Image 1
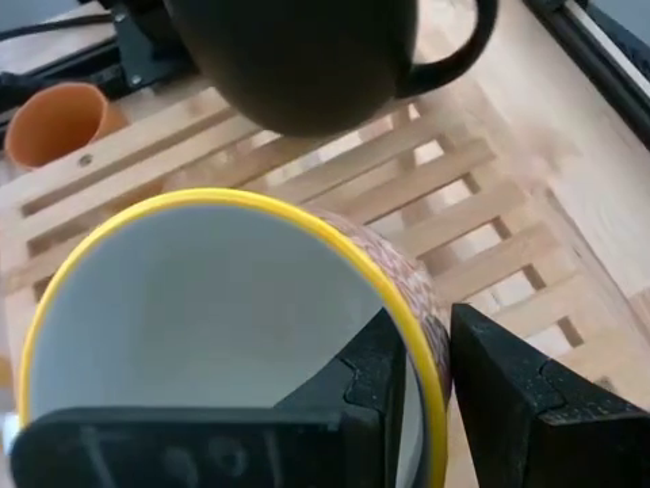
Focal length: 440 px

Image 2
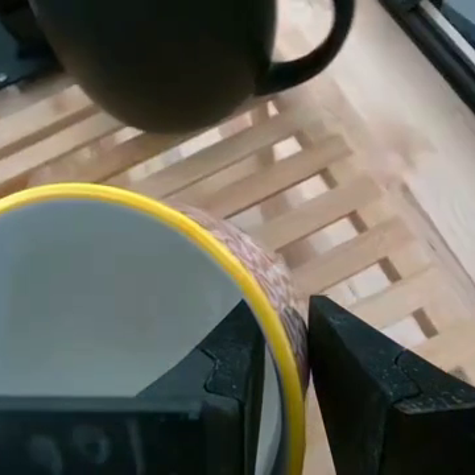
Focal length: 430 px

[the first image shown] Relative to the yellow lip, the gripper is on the right.
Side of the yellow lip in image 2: left.
